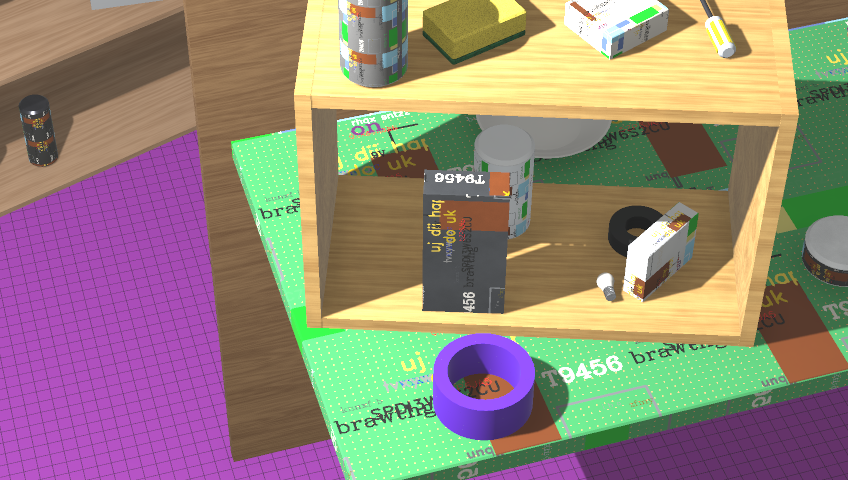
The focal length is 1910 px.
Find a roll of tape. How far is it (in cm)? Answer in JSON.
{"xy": [483, 361], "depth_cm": 201.8}
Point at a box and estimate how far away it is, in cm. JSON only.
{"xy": [465, 241], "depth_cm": 199.2}
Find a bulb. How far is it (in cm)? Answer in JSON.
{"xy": [607, 285], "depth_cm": 207.9}
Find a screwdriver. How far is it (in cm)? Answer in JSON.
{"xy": [718, 33], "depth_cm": 187.8}
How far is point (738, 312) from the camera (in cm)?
207.2
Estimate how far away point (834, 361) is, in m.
2.047
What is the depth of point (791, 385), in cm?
202.8
